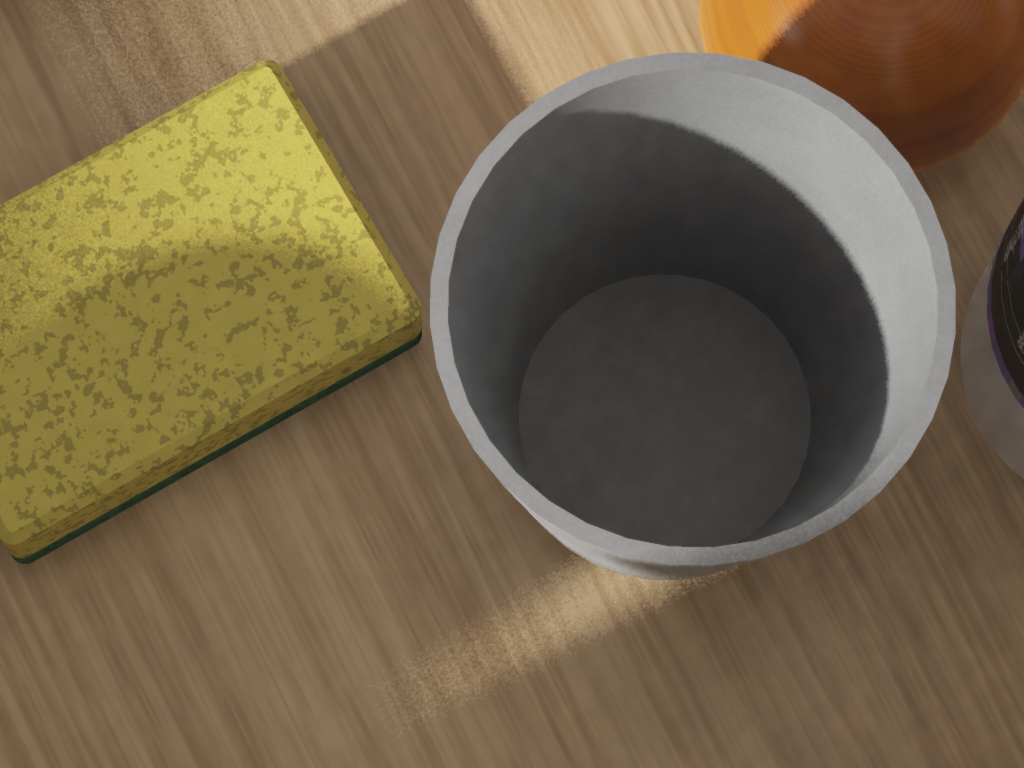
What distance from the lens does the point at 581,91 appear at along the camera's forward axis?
672mm

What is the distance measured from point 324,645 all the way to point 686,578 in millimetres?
68

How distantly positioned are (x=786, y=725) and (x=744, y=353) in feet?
0.23

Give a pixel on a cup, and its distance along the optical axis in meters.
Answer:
(691,312), 0.759 meters

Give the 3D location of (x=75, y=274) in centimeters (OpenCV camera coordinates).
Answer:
(-8.0, -2.0, 73.8)

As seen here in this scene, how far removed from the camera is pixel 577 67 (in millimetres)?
773

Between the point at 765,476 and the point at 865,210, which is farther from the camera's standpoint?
the point at 765,476

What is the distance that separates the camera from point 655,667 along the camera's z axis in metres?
0.75

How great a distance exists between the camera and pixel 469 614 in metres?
0.75

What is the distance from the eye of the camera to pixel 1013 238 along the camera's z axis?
0.69 metres

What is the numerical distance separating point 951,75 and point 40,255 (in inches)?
6.65

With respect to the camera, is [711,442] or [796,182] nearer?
[796,182]

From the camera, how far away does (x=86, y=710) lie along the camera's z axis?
747 millimetres

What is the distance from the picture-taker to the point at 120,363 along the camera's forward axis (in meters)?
0.73

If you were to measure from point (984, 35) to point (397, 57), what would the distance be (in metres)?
0.12

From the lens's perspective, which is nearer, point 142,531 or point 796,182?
point 796,182

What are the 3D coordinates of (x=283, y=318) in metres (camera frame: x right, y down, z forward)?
(-0.042, -0.012, 0.737)

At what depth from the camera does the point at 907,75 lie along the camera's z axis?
718 mm
